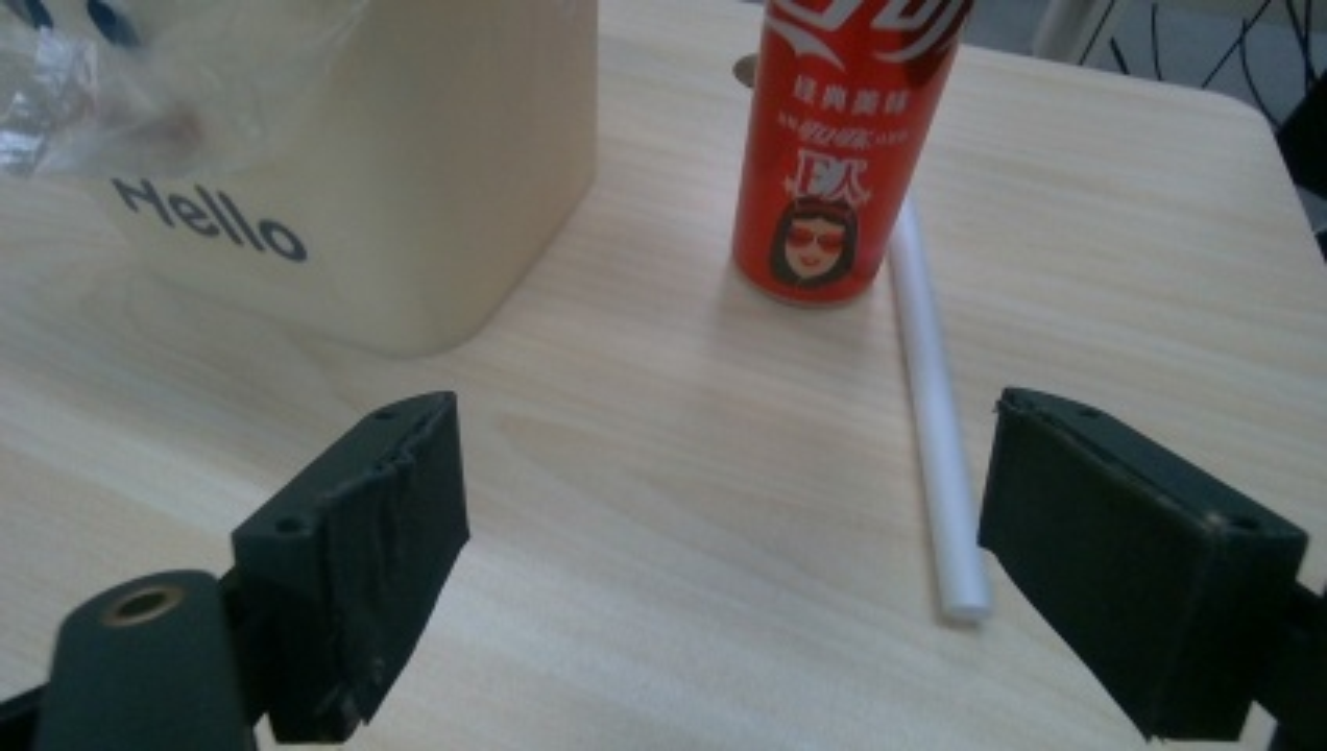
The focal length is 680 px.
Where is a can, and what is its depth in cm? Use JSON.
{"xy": [855, 64], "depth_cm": 18.0}
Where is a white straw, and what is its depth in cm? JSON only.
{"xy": [959, 567], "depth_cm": 17.8}
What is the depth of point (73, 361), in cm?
22.4
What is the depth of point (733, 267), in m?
0.266
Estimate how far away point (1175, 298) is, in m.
0.265
